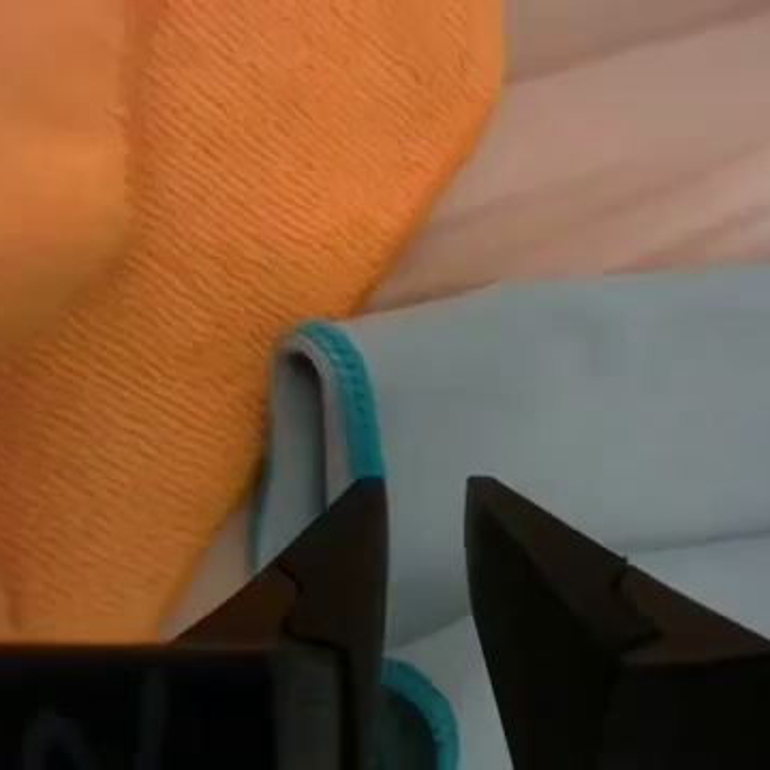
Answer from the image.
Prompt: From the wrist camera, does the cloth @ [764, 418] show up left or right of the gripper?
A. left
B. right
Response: B

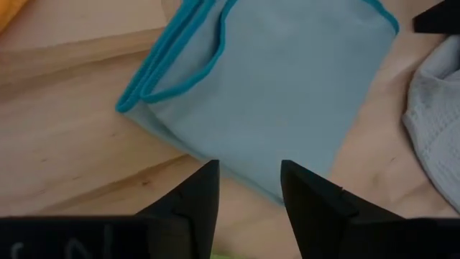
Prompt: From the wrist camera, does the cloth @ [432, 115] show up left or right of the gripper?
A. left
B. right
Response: B

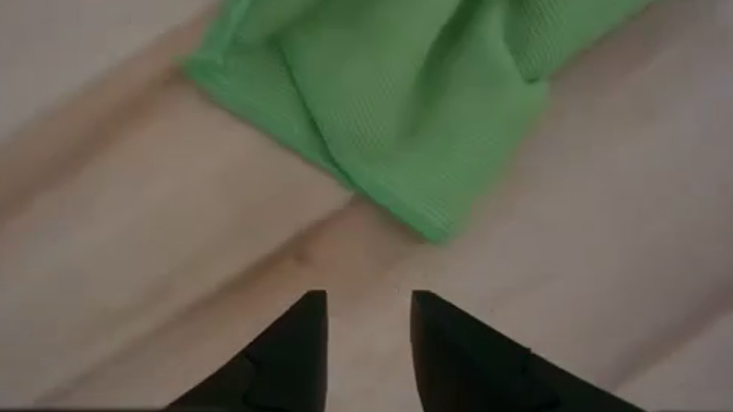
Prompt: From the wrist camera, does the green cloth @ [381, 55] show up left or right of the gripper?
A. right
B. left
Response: A

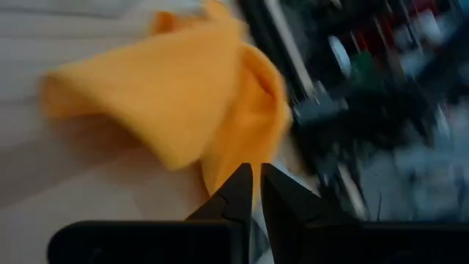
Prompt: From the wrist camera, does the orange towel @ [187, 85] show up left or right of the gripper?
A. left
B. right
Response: A

